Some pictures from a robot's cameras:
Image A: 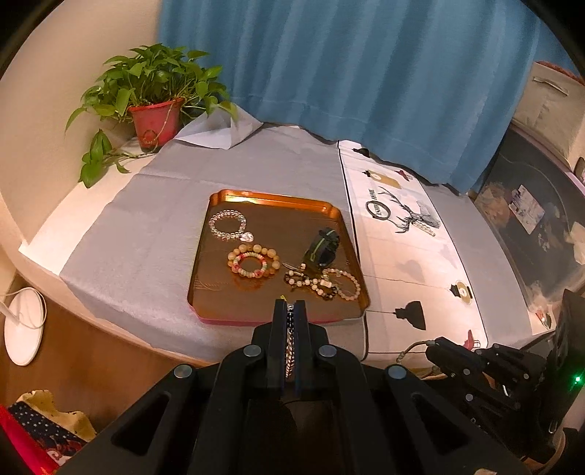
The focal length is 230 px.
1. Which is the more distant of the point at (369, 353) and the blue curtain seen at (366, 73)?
The blue curtain seen at (366, 73)
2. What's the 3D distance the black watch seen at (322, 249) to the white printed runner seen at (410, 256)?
9.0 inches
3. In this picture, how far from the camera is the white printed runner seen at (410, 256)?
16.5 inches
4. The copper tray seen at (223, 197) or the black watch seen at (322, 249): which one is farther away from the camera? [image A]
The copper tray
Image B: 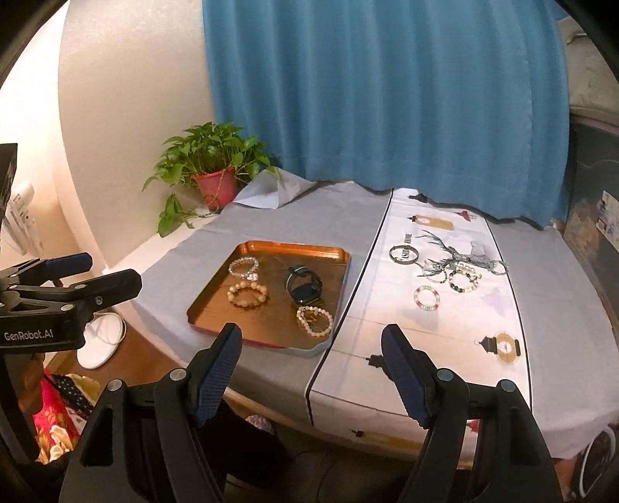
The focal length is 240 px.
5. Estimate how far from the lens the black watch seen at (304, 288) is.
15.1 inches
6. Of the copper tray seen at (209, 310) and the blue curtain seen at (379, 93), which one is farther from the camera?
The blue curtain
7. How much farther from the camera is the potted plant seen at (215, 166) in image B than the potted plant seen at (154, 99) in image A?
11.5 inches
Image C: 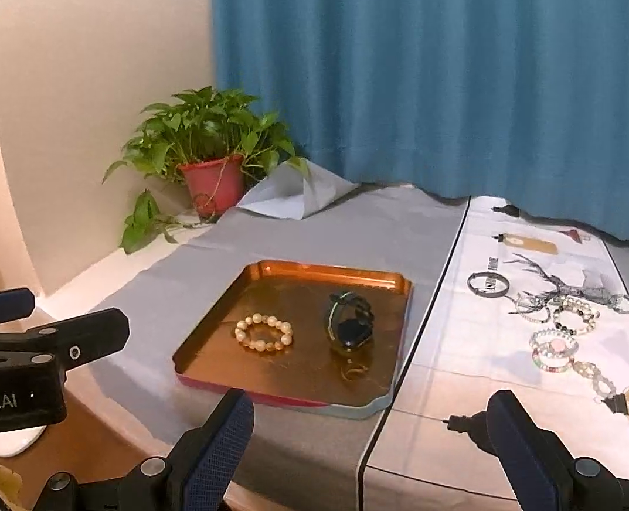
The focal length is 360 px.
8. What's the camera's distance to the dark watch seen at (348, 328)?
15.3 inches
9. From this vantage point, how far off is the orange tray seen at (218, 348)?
16.4 inches
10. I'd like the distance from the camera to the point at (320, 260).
23.3 inches
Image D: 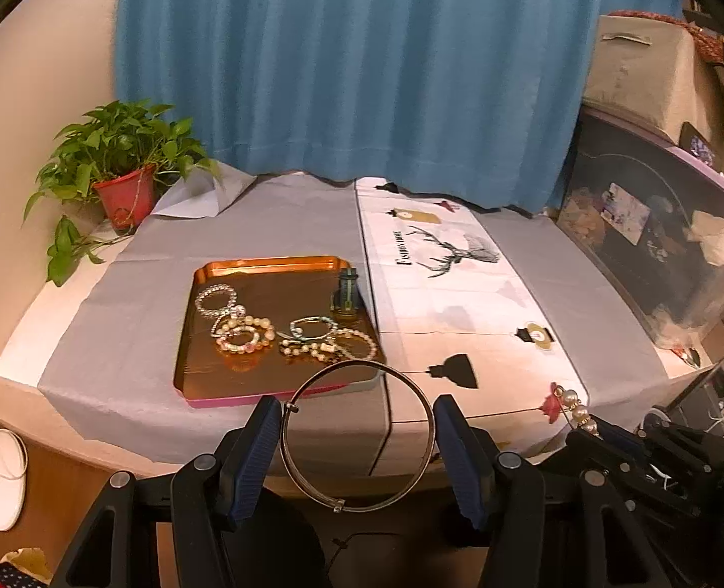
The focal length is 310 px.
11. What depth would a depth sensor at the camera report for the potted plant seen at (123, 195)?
18.8 inches
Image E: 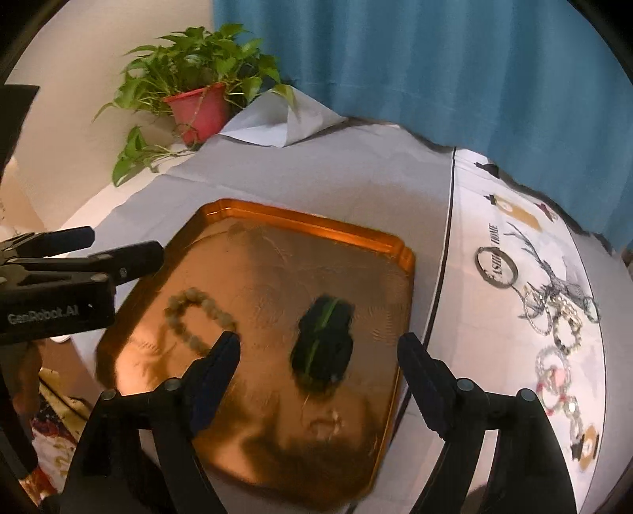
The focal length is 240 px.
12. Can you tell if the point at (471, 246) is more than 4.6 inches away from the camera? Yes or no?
Yes
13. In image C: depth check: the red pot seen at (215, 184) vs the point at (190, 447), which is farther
The red pot seen at (215, 184)
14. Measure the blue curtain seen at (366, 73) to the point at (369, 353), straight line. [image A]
28.9 inches
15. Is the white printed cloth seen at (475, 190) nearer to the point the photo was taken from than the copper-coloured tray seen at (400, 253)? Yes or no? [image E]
No
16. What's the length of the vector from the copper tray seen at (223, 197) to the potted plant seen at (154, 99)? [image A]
13.7 inches
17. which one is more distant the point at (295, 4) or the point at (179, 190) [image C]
The point at (179, 190)
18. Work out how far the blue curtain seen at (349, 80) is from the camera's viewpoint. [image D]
23.8 inches
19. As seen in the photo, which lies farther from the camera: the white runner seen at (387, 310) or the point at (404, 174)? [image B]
The point at (404, 174)
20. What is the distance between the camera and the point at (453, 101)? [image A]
18.1 inches
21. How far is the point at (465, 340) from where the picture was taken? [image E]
7.1 inches
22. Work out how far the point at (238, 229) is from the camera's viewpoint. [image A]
14.5 inches
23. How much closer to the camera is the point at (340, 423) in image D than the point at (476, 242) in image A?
9.3 inches
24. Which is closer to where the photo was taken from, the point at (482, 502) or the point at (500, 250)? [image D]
The point at (482, 502)
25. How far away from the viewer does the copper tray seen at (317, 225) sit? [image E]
10.4 inches
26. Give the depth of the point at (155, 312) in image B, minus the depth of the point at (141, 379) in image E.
9.6 inches
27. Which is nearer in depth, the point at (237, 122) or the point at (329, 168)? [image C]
The point at (237, 122)
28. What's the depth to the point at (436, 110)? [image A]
20.2 inches
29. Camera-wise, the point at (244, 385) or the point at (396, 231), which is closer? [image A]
The point at (244, 385)
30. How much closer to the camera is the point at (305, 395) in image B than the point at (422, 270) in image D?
10.8 inches
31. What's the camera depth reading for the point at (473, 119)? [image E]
14.9 inches
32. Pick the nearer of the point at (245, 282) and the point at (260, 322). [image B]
The point at (260, 322)
